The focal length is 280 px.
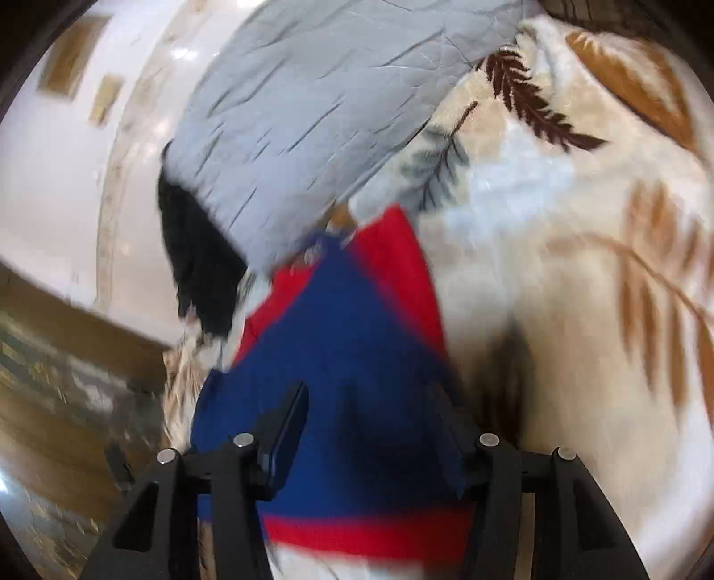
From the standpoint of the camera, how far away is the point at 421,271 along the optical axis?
172 millimetres

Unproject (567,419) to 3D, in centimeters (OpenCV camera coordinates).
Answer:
(9.2, 4.7, 9.0)

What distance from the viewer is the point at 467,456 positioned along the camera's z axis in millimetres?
69

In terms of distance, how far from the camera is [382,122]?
0.221 meters

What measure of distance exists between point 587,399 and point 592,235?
0.073 m

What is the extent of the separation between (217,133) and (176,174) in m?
0.133

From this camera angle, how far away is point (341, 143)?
0.779ft

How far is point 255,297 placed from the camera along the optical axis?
1.409 feet

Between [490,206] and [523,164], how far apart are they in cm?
5.2

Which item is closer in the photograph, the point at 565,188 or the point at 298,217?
the point at 565,188

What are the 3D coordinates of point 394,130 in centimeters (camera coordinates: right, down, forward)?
(3.2, -18.2, 22.6)

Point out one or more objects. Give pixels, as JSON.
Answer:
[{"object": "sweater", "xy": [348, 357]}]

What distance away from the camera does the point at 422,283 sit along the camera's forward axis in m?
0.169

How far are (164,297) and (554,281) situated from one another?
1.362 meters

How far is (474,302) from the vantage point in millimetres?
146

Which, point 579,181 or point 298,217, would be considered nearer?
point 579,181

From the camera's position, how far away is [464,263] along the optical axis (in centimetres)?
15.5

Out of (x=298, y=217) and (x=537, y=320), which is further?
(x=298, y=217)
